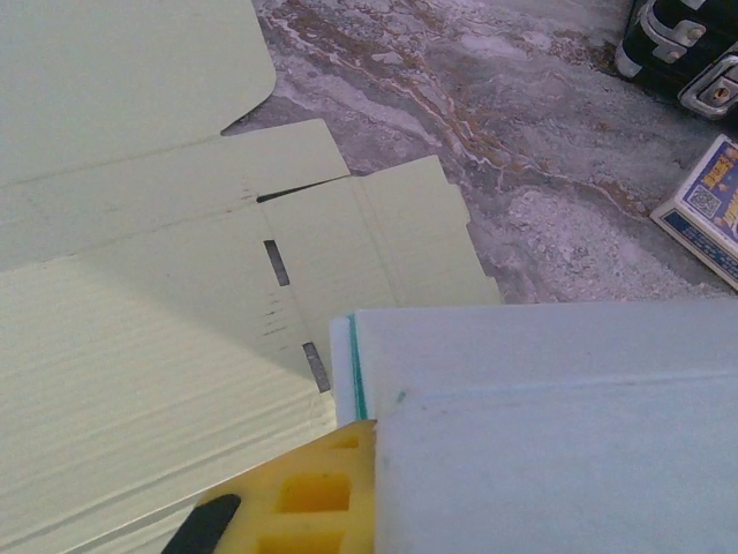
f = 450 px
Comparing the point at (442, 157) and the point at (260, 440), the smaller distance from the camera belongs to the point at (260, 440).
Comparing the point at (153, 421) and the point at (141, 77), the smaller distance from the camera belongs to the point at (153, 421).
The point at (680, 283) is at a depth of 8.7 inches.
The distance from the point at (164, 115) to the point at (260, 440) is 5.9 inches.
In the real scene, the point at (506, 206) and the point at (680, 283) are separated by 3.7 inches, point to point.
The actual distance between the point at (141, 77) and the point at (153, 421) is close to 6.1 inches.
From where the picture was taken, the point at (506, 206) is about 8.6 inches away.
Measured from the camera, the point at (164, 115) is 8.0 inches away.
